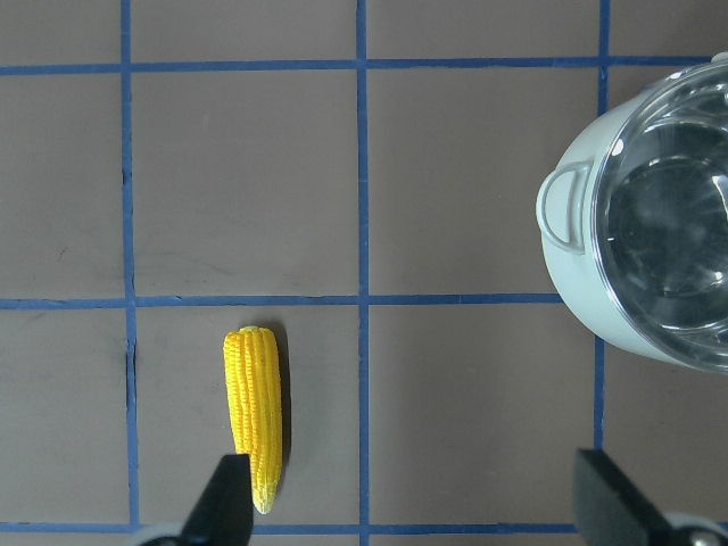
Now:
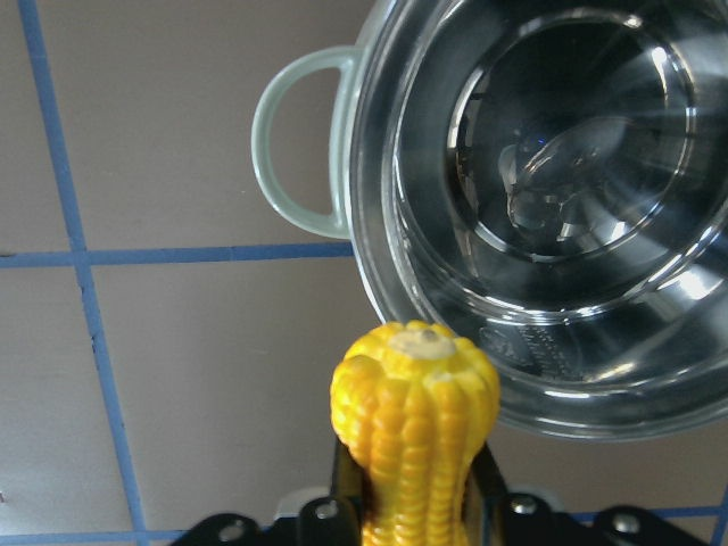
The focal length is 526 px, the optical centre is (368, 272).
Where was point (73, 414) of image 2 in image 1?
[334, 416]
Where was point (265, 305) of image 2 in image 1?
[478, 335]
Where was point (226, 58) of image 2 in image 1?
[469, 183]
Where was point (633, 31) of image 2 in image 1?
[705, 167]
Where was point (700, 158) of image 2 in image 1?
out of view
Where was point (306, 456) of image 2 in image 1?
[497, 459]
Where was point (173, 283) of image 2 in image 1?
[419, 318]
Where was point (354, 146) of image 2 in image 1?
[596, 201]
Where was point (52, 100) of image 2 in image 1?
[367, 204]
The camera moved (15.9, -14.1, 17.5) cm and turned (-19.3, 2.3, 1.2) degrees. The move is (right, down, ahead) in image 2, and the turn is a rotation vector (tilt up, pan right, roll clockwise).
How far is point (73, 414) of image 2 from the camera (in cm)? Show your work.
In image 1: (334, 416)
Lens distortion: small
With the camera's turn undone = (334, 416) rotated by (19.3, -2.3, -1.2) degrees = (315, 236)
Shift in x = 315 - 73 = 242 px
Pixels from centre = 315 - 368 = -53 px
Depth = (focal length × move right - pixels from centre × move ahead) / shift = (526 × 15.9 - (-53) × 17.5) / 242 = (8363.4 - (-927.5)) / 242 = 9290.9 / 242 = 38.4 cm
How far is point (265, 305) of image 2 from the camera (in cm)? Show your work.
In image 1: (478, 335)
Lens distortion: small
With the camera's turn undone = (478, 335) rotated by (19.3, -2.3, -1.2) degrees = (457, 154)
Shift in x = 457 - 265 = 192 px
Pixels from centre = 457 - 368 = 89 px
Depth = (focal length × move right - pixels from centre × move ahead) / shift = (526 × 15.9 - 89 × 17.5) / 192 = (8363.4 - 1557.5) / 192 = 6805.9 / 192 = 35.4 cm
